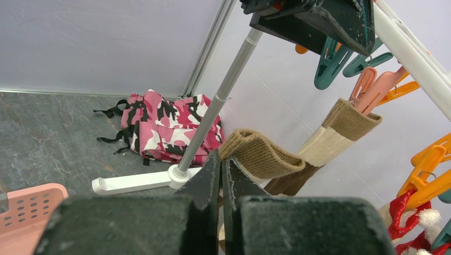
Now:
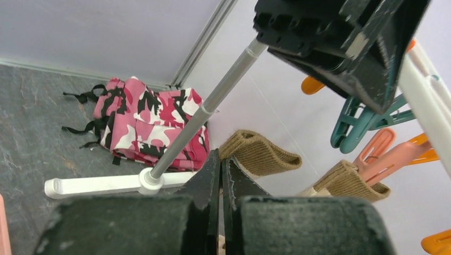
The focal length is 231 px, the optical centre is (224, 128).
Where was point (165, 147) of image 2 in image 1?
[186, 146]
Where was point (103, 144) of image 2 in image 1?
[133, 149]
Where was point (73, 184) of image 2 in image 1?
[114, 182]
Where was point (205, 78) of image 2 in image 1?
[213, 84]
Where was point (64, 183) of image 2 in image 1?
[106, 181]
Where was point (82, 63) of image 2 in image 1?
[104, 86]
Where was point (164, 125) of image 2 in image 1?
[182, 128]
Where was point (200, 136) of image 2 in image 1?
[216, 134]
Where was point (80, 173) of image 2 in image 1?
[118, 174]
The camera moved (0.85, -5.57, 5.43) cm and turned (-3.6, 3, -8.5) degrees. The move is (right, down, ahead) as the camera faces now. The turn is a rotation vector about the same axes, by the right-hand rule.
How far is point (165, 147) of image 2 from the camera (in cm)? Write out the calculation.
In image 1: (186, 146)
Lens distortion: small
With the camera's turn undone = (186, 146) rotated by (3.6, -3, 8.5) degrees = (172, 125)
Shift in y = 125 - 147 = -22 px
Pixels from centre = 125 - 128 = -3 px
Depth = (focal length * move down - pixels from centre * move ahead) / shift = (231 * (-5.57) - (-3) * 5.43) / (-22) = (-1286.67 - (-16.29)) / (-22) = -1270.38 / (-22) = 57.7 cm
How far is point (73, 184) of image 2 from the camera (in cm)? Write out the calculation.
In image 1: (114, 182)
Lens distortion: small
With the camera's turn undone = (114, 182) rotated by (3.6, -3, 8.5) degrees = (94, 150)
Shift in y = 150 - 184 = -34 px
Pixels from centre = 150 - 128 = 22 px
Depth = (focal length * move down - pixels from centre * move ahead) / shift = (231 * (-5.57) - 22 * 5.43) / (-34) = (-1286.67 - 119.46) / (-34) = -1406.13 / (-34) = 41.4 cm
